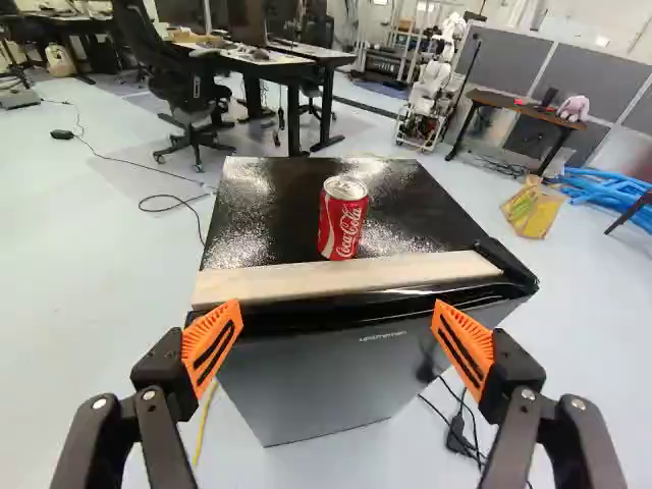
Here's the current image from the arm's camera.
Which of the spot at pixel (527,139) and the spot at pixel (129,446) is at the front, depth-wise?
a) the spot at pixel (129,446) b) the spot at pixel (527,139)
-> a
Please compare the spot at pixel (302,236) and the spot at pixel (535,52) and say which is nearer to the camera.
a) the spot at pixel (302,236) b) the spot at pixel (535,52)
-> a
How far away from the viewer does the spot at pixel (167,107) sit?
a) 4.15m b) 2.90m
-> b
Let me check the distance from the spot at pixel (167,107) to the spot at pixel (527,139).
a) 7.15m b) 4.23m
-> b
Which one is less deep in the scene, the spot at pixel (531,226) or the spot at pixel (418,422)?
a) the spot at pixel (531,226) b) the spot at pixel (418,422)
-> b
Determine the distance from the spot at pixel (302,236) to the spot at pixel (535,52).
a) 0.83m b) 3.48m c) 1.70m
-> b
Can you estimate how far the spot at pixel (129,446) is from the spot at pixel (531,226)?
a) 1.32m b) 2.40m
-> b
